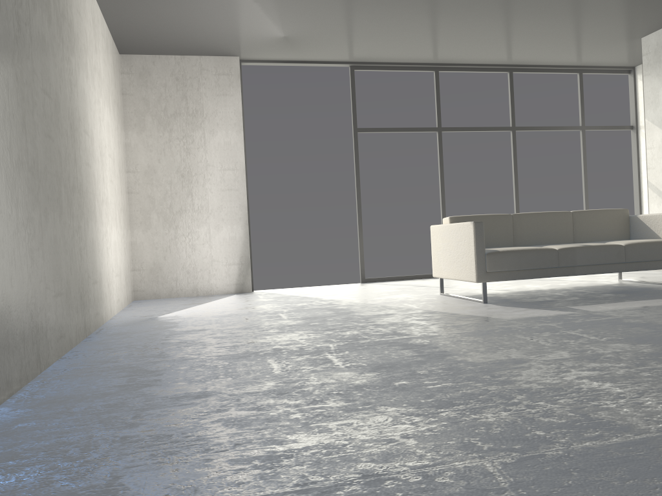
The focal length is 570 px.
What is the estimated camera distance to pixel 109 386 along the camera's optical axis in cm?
217

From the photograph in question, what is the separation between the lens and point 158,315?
14.5 feet

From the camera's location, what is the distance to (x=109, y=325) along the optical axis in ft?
13.0

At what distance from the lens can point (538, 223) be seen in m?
4.83

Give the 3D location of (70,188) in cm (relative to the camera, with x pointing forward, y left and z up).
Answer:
(325, 148, 34)

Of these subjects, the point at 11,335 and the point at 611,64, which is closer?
the point at 11,335

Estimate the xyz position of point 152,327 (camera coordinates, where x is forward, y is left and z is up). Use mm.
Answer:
(3743, 1167, -521)

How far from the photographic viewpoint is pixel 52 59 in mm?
3000

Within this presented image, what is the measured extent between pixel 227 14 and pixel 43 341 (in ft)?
11.2

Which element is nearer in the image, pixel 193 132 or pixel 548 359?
pixel 548 359

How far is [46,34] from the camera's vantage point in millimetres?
2907

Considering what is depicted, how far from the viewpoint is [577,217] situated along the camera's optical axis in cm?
492

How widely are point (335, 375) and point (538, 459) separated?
99 centimetres

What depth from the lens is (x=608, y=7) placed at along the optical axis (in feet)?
17.2

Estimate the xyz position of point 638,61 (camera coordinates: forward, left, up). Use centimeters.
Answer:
(702, -377, 228)

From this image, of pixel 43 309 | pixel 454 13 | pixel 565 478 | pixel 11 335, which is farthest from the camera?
pixel 454 13

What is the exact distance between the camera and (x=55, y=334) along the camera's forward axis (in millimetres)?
2748

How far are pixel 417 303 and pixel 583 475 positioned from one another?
3.16 metres

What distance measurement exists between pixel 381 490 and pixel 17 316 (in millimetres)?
1696

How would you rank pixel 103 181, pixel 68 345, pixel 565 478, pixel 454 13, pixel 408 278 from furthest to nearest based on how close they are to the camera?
1. pixel 408 278
2. pixel 454 13
3. pixel 103 181
4. pixel 68 345
5. pixel 565 478

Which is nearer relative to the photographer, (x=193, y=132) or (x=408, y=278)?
(x=193, y=132)

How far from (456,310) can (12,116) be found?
277cm

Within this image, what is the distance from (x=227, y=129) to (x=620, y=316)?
13.9 feet
